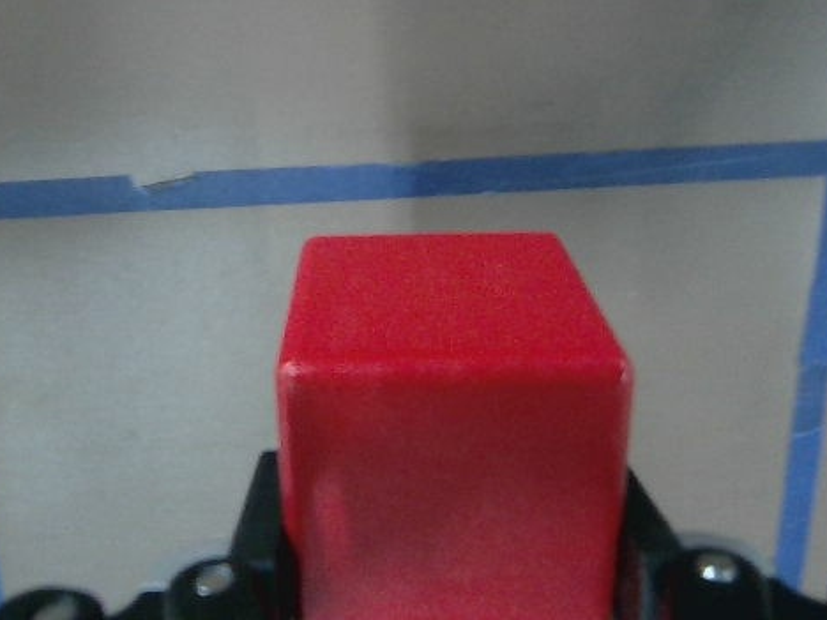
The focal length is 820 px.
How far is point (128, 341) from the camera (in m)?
0.23
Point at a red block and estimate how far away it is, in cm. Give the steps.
Pixel: (456, 377)
Edges: (280, 427), (626, 427)
Size in pixels = 626 - 280 = 346 px
Physical size: about 5.0 cm
Depth = focal length * physical size / size in pixels = 820 * 5.0 / 346 = 11.8 cm
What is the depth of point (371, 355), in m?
0.12
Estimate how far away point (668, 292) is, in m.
0.23
